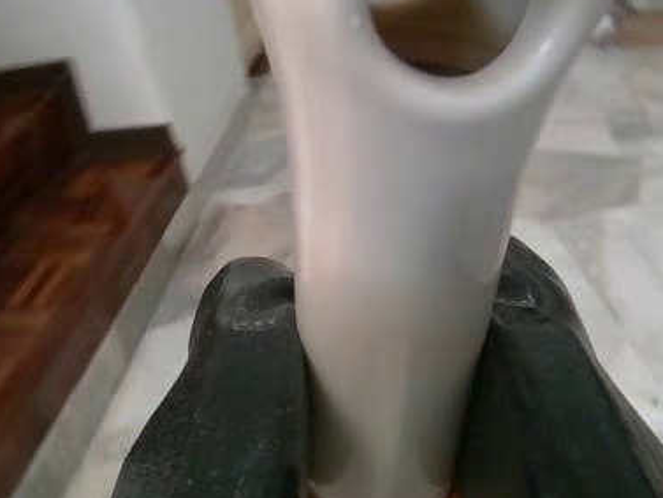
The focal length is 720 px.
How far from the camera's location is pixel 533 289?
86 millimetres

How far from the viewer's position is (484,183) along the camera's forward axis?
0.063 m

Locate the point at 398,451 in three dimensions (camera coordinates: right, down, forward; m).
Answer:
(0.007, 0.022, 0.080)

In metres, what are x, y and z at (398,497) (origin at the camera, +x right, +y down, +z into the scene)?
(0.008, 0.030, 0.086)

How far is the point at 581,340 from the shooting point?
0.077 metres

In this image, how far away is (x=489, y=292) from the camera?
7.2 cm

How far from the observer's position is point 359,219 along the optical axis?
0.210ft

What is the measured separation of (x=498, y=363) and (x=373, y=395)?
1.3cm

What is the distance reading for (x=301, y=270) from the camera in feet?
0.238

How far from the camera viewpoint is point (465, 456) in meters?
0.083

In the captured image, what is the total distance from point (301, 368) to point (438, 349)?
14 mm

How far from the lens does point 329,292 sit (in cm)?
7.0

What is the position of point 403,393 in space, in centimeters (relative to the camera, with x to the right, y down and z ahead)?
(0.7, 1.5, 7.4)

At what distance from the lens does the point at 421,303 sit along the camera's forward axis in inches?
2.64
